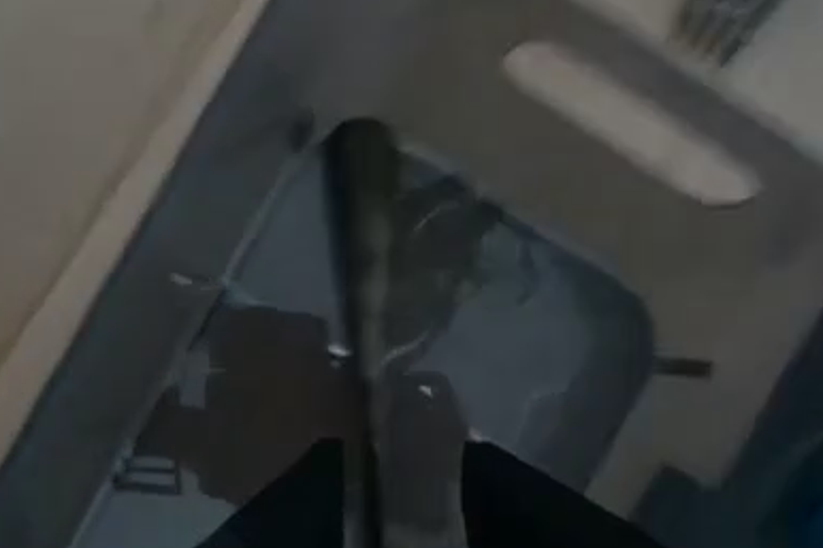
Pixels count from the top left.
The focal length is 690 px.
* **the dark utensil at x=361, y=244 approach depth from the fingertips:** 10 cm
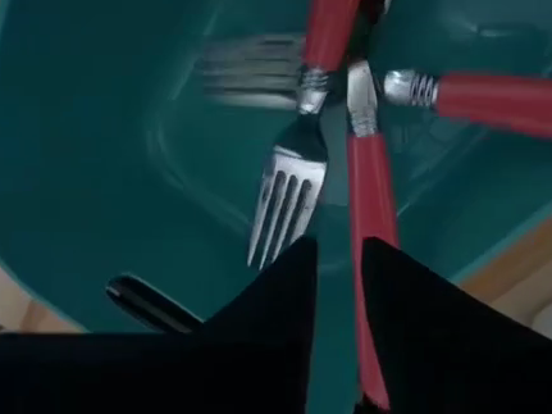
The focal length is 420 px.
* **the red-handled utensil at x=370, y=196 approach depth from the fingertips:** 3 cm
